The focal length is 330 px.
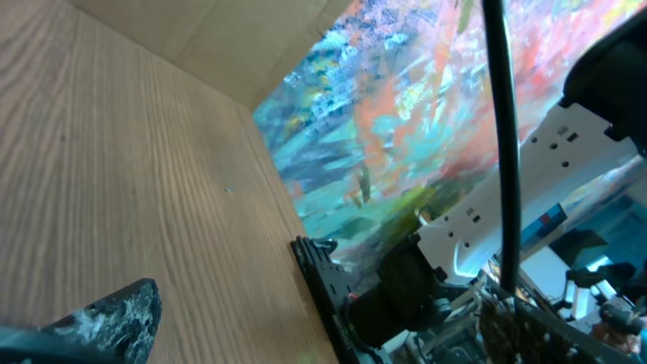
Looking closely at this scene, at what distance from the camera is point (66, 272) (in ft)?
0.788

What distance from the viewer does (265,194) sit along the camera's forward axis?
545 millimetres

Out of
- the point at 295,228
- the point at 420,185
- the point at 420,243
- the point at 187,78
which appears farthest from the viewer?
the point at 420,185

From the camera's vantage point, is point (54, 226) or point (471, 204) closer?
point (54, 226)

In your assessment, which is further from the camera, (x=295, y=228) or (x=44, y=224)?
(x=295, y=228)

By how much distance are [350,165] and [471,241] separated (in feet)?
2.738

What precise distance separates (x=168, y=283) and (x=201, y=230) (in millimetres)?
88

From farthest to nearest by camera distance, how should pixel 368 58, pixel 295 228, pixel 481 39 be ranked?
pixel 481 39 → pixel 368 58 → pixel 295 228

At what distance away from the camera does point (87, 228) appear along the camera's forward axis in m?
0.276

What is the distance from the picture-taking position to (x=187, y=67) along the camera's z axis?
25.74 inches

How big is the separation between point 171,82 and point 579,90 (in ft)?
1.906

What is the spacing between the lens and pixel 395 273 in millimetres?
363

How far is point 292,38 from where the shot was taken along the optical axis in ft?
2.313

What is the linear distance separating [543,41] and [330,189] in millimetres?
866

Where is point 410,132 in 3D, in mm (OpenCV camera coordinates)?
(302, -174, 1148)

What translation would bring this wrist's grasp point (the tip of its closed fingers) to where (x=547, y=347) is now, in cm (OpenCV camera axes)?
(4.8, 0.1, -2.7)

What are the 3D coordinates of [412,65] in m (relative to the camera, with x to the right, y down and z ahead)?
(0.249, -0.332, 0.924)

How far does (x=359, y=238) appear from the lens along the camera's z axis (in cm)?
156.9

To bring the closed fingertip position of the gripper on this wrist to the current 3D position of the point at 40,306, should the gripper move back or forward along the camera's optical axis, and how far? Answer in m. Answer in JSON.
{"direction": "forward", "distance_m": 0.120}

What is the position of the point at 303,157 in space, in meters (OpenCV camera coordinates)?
(-0.064, -0.079, 1.012)

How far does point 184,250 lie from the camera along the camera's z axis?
1.109ft

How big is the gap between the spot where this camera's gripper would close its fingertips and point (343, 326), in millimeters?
339

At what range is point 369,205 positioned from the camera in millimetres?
1391

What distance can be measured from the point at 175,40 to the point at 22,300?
533 millimetres

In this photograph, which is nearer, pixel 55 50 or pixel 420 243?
pixel 420 243

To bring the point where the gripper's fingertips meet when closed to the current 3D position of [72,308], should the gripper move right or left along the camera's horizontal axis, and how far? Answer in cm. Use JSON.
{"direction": "left", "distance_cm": 17.5}

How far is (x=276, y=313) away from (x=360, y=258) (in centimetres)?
141.3
